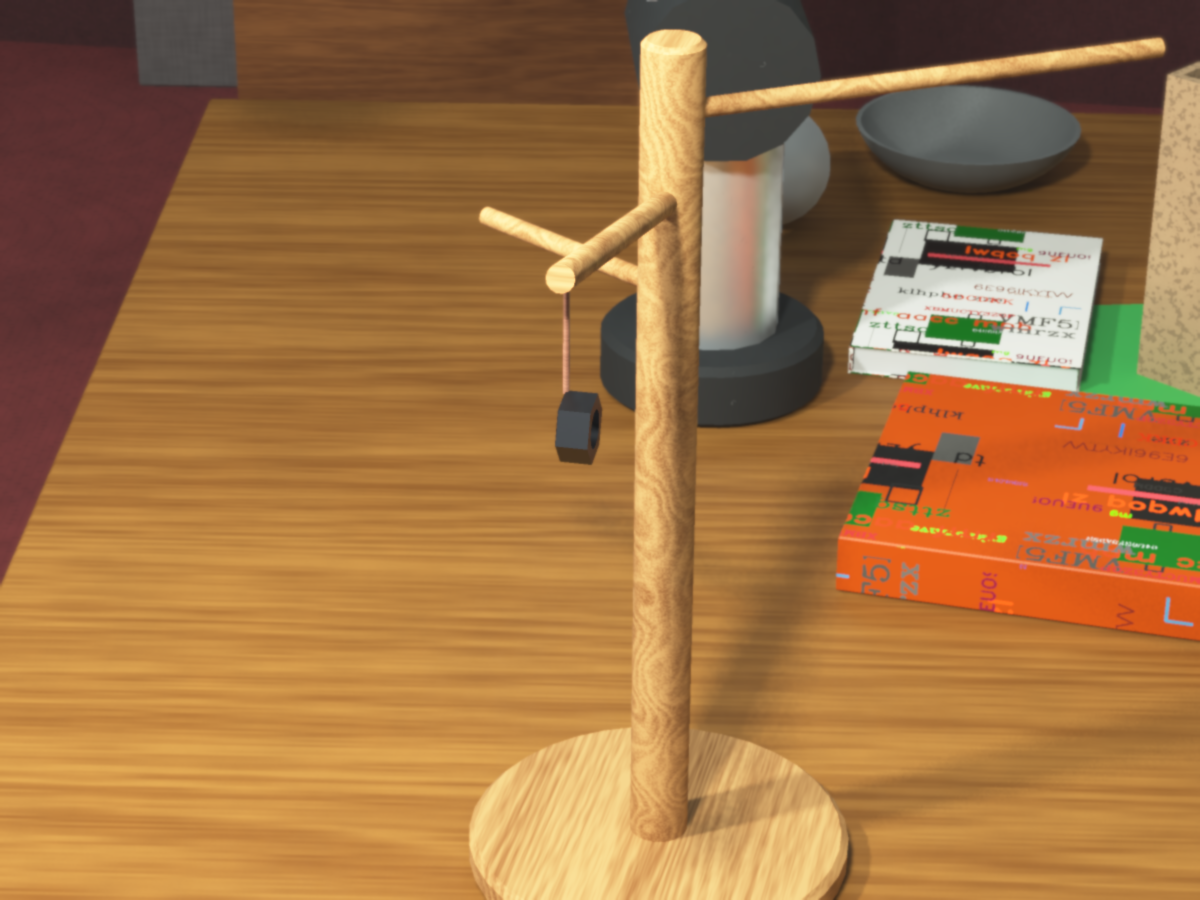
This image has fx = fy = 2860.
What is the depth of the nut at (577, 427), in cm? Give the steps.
Actual size ≈ 2.1 cm
Endpoints: (575, 462), (581, 392)
Apparent size = √((581 − 575)² + (462 − 392)²) = 70 px
Distance from the camera = focal length × actual size ÷ apparent size = 2860 × 2.1 ÷ 70 = 85.8 cm
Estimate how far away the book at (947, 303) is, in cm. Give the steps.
Actual size ≈ 12.4 cm
Endpoints: (867, 296), (1091, 316)
Apparent size = √((1091 − 867)² + (316 − 296)²) = 225 px
Distance from the camera = focal length × actual size ÷ apparent size = 2860 × 12.4 ÷ 225 = 157.6 cm
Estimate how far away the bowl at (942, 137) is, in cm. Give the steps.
Actual size ≈ 13.3 cm
Endpoints: (861, 134), (1074, 144)
Apparent size = √((1074 − 861)² + (144 − 134)²) = 213 px
Distance from the camera = focal length × actual size ÷ apparent size = 2860 × 13.3 ÷ 213 = 178.6 cm
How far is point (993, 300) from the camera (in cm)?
158.7
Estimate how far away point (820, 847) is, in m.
1.13
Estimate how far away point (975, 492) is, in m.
1.36
